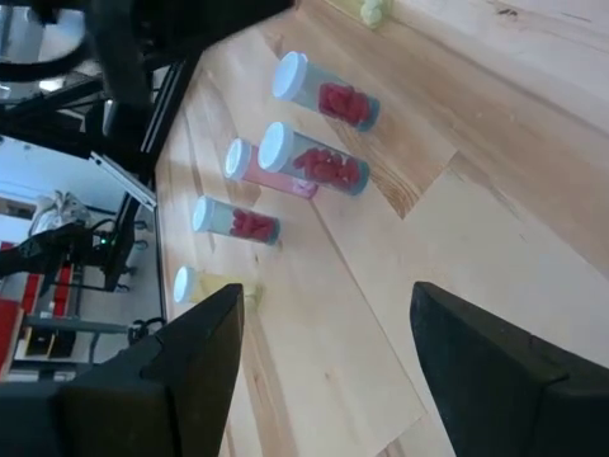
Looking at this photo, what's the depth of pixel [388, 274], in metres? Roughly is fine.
0.21 m
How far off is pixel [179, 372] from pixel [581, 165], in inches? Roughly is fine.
6 in
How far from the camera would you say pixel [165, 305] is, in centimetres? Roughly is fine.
51 cm
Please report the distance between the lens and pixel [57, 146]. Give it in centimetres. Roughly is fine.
70 cm
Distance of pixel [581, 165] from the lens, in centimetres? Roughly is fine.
14 cm
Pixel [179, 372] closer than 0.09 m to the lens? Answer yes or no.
yes
